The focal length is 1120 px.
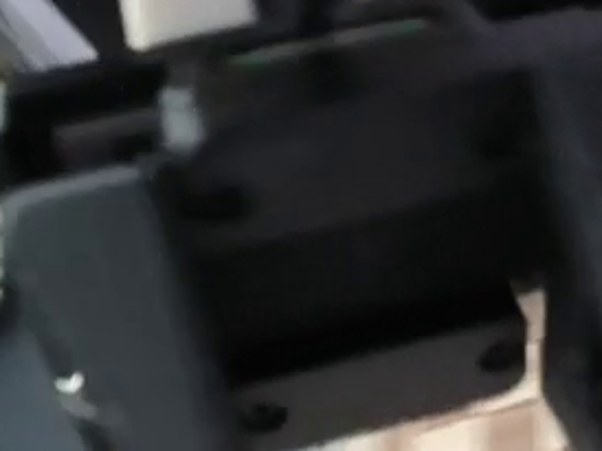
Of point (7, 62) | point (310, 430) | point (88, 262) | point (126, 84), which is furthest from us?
point (7, 62)

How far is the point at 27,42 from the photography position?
848mm

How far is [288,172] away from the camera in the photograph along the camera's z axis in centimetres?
14.4

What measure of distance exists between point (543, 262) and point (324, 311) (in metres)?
0.03

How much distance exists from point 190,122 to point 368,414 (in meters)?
0.06

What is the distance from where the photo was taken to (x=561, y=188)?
0.468 ft

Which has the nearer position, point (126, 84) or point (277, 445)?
point (126, 84)

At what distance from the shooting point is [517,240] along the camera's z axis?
0.542 ft

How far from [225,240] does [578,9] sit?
60mm

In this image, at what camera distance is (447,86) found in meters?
0.14

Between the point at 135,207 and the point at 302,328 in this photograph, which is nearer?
the point at 135,207

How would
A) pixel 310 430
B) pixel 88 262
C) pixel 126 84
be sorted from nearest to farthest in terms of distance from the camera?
1. pixel 88 262
2. pixel 126 84
3. pixel 310 430

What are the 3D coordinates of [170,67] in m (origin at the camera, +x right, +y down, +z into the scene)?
(-0.018, -0.022, 0.157)

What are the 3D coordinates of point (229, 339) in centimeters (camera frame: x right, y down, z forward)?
(-1.1, 1.7, 16.6)

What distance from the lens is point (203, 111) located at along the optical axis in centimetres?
14.4

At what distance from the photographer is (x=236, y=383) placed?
0.17 m

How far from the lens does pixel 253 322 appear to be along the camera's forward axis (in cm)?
16.5

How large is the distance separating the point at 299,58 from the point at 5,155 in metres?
0.04

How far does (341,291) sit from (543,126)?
0.132ft

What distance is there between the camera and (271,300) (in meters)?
0.16

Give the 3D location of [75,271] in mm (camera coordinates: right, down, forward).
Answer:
(-26, 5, 130)

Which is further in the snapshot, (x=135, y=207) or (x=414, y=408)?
(x=414, y=408)

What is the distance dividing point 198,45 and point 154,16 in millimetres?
35
